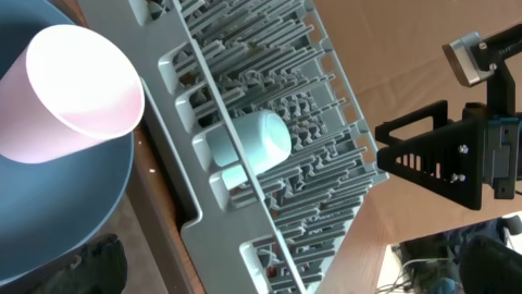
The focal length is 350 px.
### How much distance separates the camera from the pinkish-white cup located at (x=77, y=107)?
230 mm

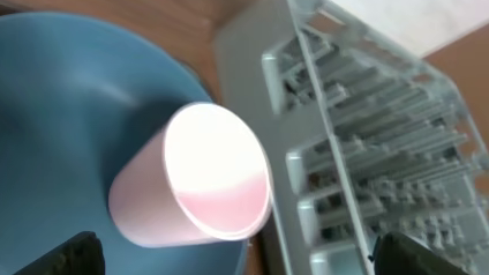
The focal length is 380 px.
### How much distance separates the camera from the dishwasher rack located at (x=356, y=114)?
405 mm

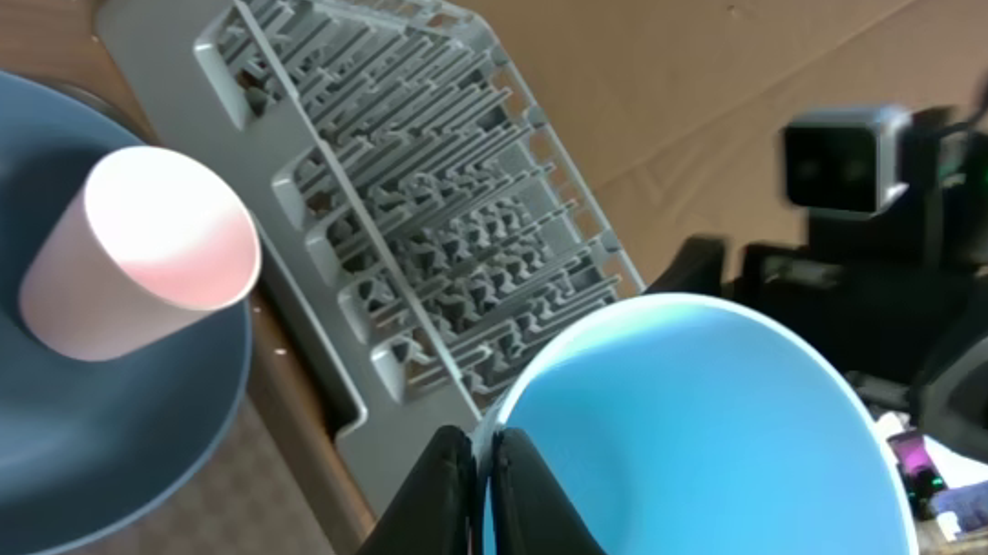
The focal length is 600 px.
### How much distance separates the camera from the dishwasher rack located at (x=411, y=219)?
526 mm

